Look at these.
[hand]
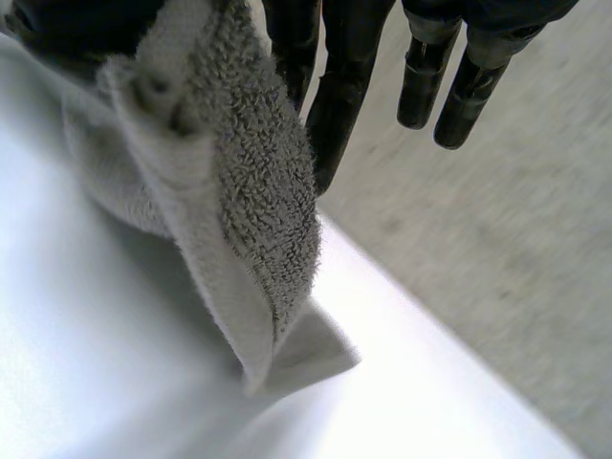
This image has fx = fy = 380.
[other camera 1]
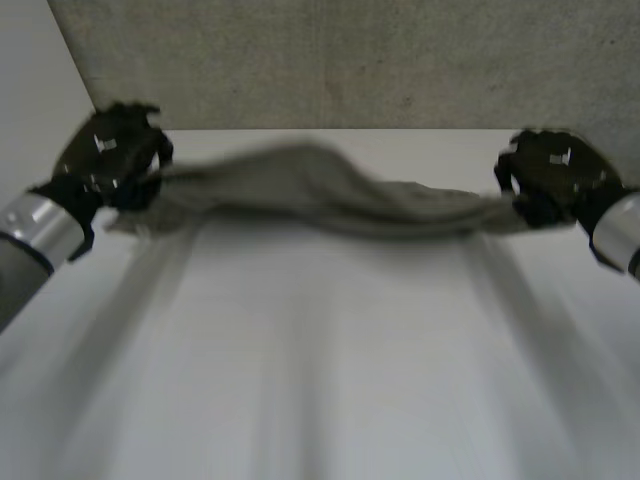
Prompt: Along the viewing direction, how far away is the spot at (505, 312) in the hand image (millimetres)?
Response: 576

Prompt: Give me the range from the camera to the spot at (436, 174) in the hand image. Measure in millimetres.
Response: 611

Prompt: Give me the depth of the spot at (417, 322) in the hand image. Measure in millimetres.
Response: 582

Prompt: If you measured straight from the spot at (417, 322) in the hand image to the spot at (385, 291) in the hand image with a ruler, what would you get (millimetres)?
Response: 67

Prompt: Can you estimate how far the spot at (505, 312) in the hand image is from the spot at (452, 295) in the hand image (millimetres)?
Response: 79

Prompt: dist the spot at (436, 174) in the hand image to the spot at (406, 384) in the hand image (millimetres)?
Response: 331

